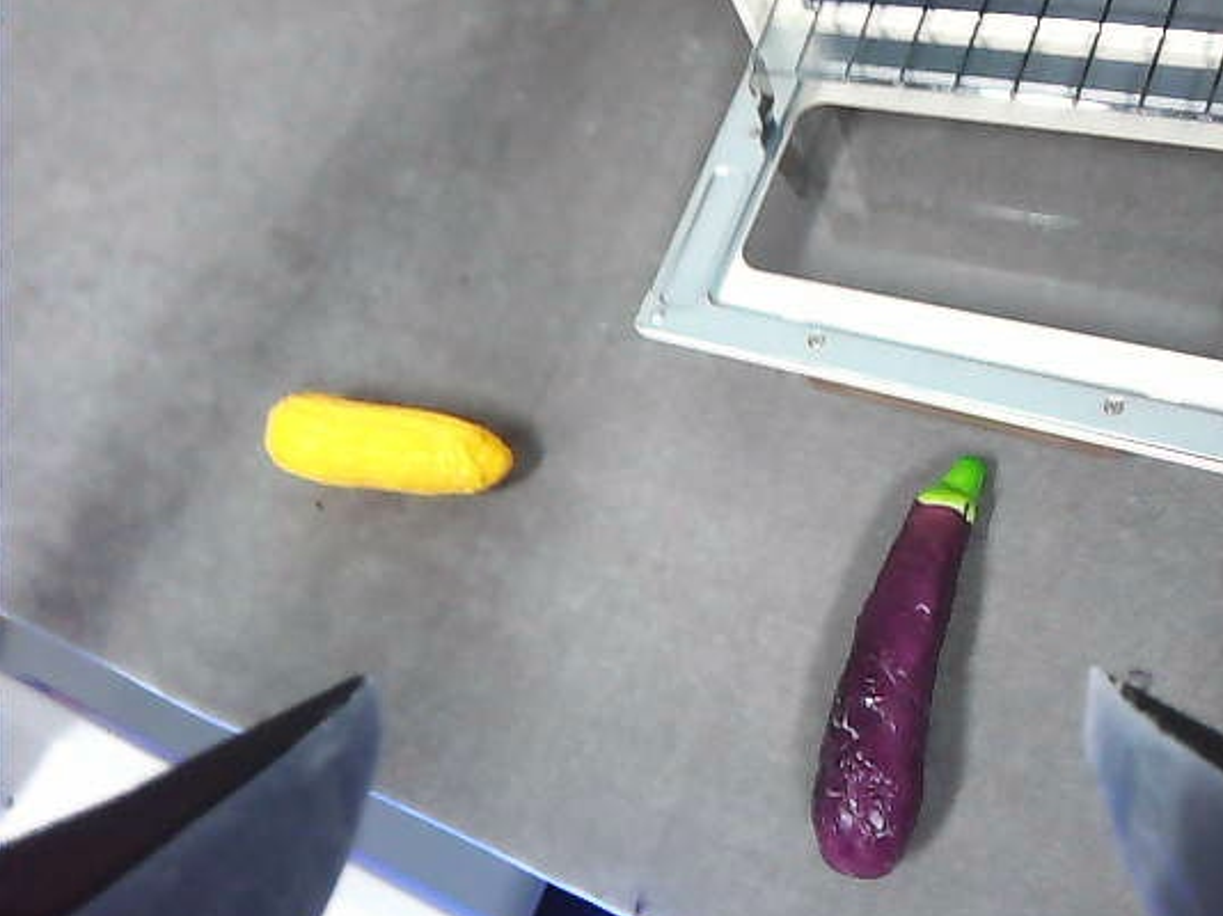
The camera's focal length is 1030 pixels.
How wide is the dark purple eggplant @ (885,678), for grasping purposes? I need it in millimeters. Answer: 34 millimeters
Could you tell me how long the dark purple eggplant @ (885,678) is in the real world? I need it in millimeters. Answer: 155 millimeters
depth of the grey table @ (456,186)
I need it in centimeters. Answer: 56.9 centimeters
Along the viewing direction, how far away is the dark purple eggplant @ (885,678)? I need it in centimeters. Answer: 38.7 centimeters
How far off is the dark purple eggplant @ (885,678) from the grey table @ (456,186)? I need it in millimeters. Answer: 368 millimeters
